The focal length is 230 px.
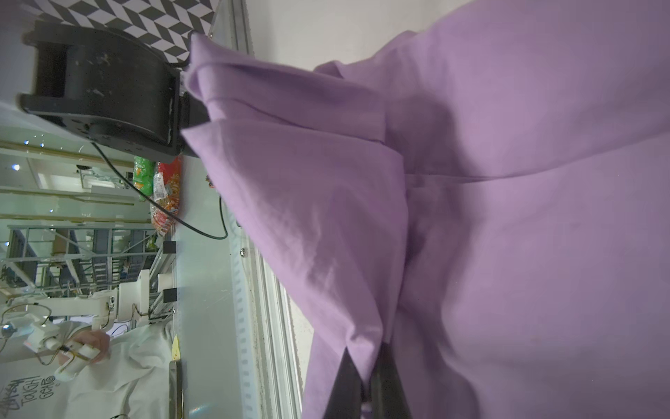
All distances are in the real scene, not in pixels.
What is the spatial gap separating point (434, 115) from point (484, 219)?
42 millimetres

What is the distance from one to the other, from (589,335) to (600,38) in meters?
0.074

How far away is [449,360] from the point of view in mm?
94

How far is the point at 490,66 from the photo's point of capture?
76mm

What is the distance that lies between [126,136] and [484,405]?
30.7 cm

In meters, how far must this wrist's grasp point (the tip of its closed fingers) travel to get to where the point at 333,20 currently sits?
0.220

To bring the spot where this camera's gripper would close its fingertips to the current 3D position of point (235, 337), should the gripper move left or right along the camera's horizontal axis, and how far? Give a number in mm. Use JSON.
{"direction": "left", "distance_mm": 150}

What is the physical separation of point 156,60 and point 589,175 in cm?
30.0

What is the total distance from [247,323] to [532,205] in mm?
302

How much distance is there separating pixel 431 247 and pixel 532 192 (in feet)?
0.130

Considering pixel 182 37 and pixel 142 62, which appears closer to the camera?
pixel 142 62

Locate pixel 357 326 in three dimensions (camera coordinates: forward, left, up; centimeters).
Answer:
(7.2, -0.5, -3.2)

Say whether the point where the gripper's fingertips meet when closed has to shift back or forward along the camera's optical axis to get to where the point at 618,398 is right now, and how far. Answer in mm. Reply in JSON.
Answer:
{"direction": "back", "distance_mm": 33}

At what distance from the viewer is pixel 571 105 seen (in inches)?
2.48

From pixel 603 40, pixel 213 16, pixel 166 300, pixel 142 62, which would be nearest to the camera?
pixel 603 40

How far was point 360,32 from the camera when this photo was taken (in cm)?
16.6

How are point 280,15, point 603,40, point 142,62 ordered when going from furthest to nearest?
1. point 280,15
2. point 142,62
3. point 603,40

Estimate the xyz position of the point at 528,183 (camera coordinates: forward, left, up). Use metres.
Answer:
(0.071, -0.056, 0.009)

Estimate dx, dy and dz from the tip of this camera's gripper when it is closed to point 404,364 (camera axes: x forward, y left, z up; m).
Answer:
(0.011, -0.023, -0.012)

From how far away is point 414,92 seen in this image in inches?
3.80

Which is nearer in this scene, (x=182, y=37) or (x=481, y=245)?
(x=481, y=245)

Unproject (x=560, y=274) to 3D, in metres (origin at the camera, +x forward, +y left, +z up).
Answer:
(0.066, -0.061, -0.016)

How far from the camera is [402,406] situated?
0.200 ft

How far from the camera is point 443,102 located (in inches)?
3.48

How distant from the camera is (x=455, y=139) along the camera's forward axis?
86 mm

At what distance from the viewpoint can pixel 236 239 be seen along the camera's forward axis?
32.0 centimetres

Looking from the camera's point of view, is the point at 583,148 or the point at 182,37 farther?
the point at 182,37
